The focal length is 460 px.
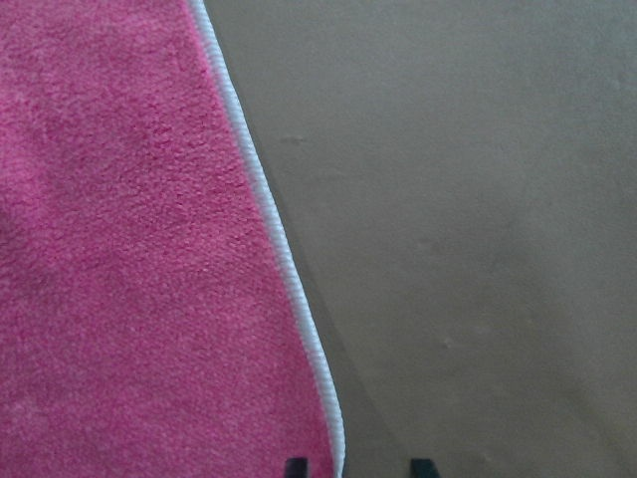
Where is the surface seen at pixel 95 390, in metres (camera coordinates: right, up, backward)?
(-0.081, -0.055, -0.166)

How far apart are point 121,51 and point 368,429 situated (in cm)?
17.0

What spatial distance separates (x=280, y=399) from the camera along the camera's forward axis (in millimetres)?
161

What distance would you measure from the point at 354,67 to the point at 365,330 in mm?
97

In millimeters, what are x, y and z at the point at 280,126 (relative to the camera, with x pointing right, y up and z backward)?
(-15, 41, -172)

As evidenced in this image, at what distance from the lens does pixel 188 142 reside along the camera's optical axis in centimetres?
17.3

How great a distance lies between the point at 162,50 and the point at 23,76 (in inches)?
2.29

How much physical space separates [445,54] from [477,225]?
0.210 feet

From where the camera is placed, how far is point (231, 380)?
0.163m

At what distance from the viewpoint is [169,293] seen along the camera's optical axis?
168 mm

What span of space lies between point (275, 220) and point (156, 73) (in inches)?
2.92

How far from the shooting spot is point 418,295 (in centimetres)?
16.3

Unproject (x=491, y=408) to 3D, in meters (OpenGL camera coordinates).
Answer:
(0.058, -0.058, -0.157)

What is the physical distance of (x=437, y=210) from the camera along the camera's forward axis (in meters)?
0.164

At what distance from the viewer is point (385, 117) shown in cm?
16.9

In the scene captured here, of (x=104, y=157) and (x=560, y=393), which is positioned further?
(x=104, y=157)

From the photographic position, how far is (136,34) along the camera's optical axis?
179 millimetres

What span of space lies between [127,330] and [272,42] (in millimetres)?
120

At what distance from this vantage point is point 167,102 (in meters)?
0.175
